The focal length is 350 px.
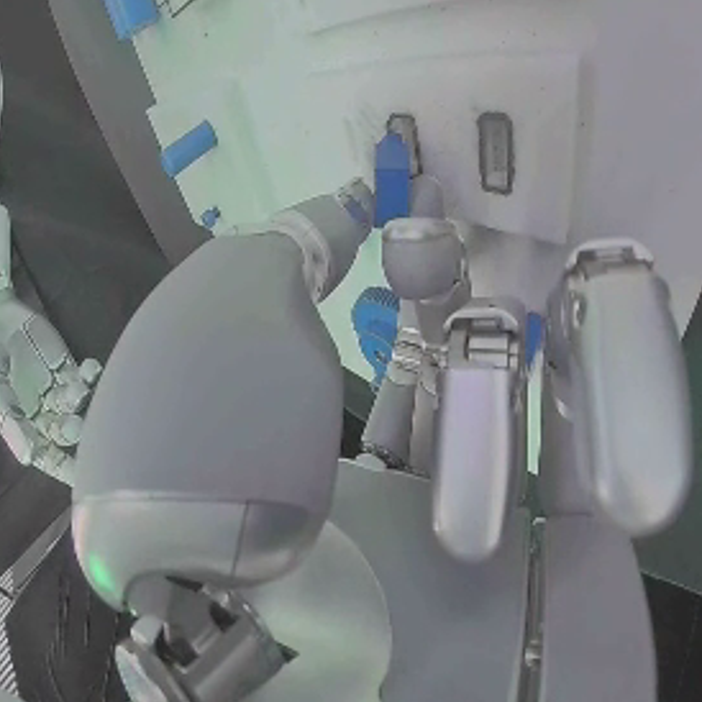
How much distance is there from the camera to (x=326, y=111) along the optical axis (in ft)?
0.448

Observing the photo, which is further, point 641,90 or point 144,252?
point 144,252

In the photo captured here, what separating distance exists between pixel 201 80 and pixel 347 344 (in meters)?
0.200

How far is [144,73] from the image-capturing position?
0.786ft

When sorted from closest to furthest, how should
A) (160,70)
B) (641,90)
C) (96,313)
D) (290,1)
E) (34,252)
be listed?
1. (641,90)
2. (290,1)
3. (160,70)
4. (34,252)
5. (96,313)

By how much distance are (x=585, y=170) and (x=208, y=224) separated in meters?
0.270

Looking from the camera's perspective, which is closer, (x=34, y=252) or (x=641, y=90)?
(x=641, y=90)

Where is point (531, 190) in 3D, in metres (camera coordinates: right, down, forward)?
(0.060, -0.040, 0.100)

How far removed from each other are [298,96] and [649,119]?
146 millimetres

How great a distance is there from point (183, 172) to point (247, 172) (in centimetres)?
11.3

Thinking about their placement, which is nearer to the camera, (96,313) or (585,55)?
(585,55)

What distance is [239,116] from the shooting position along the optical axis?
18.1 cm

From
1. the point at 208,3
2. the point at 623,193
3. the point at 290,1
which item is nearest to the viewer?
the point at 623,193

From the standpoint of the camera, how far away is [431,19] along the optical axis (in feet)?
0.290

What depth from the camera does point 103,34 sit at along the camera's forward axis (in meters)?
0.258

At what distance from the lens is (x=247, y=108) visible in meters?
0.179

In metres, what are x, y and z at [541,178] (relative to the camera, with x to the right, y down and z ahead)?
(0.061, -0.042, 0.094)

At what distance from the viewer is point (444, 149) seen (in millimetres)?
111

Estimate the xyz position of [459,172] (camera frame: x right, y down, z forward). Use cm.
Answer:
(4.0, -5.0, 11.3)

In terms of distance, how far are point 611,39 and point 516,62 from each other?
0.092ft

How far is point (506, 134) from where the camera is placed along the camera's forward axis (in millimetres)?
92

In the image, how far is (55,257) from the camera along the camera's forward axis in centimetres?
79.3

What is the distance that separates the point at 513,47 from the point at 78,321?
1267 millimetres
